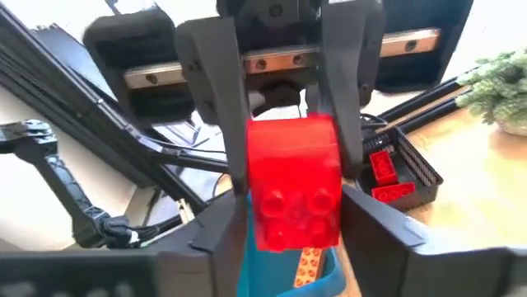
**Spatially speaking, is the black basket @ (416, 172) on the right-hand side of the gripper?
A: Yes B: No**
A

**To narrow the gripper's gap from the small red studded plastic brick @ (384, 172), is a move to the left or to the right needed?
A: left B: right**
B

